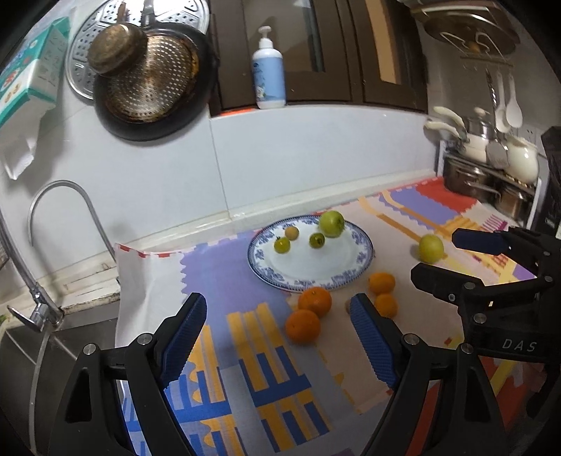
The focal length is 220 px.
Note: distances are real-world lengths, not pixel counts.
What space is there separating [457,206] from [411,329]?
481mm

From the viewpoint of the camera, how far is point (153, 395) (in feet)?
0.144

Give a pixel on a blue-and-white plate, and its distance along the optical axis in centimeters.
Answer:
(316,267), 34.0 centimeters

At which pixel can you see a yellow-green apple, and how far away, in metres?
(430,248), 0.287 metres

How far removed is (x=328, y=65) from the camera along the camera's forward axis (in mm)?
396

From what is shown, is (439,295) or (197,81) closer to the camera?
(439,295)

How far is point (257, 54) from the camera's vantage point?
0.987ft

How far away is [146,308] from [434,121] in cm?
86.7

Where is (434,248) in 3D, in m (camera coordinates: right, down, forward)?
(0.254, 0.016, 0.283)

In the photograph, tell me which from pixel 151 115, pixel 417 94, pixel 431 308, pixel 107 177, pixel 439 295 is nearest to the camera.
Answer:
pixel 439 295

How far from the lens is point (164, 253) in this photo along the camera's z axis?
388mm

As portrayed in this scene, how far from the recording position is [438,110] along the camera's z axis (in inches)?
16.51

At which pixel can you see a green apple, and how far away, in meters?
(331, 223), 0.383 meters

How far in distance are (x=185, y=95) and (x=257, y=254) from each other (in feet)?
0.967

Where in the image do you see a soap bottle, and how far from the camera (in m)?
[268, 82], 0.333 m

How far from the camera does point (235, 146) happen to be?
36.8 centimetres

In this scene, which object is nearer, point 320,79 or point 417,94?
point 320,79

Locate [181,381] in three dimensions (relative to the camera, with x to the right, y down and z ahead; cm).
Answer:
(-11.2, 16.6, 19.1)

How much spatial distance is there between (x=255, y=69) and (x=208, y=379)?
504 millimetres

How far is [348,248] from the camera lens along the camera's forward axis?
36.5cm

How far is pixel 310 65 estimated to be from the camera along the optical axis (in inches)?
15.80
